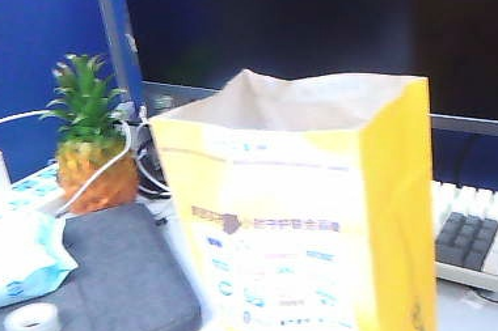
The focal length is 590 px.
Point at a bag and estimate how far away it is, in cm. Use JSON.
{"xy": [298, 179], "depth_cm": 35.8}
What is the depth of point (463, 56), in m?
0.580
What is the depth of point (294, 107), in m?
0.440
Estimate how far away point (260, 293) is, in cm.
41.3
